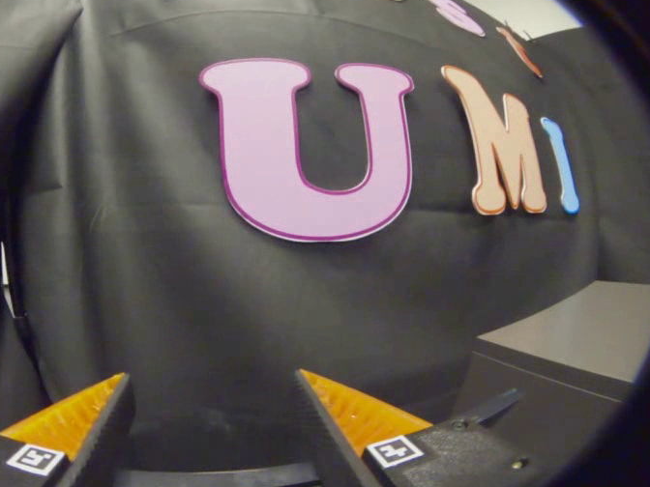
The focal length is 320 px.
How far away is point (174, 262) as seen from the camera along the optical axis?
0.28m

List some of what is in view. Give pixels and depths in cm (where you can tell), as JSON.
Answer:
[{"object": "grey cabinet", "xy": [576, 332]}, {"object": "small square black-and-white marker", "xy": [36, 459], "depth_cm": 3.7}]

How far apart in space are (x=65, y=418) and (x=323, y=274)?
0.27m

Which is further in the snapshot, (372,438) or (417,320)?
(417,320)

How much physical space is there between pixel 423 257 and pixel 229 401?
27.8cm

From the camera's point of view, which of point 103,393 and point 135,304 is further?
point 135,304

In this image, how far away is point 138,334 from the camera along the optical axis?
27.2 cm

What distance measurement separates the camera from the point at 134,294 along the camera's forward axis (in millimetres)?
273

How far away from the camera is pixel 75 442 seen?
58mm

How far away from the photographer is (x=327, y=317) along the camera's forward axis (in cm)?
32.1

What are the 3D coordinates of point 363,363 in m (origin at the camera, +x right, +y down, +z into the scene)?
(0.051, 0.149, 0.329)

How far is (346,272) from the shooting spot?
0.33 m

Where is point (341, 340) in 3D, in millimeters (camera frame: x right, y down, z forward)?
(23, 116, 324)

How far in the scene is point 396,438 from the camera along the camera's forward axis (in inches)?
3.17

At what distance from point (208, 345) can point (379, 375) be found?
19.7cm

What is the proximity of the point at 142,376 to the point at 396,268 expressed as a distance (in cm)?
30.6

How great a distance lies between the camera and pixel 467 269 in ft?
1.20
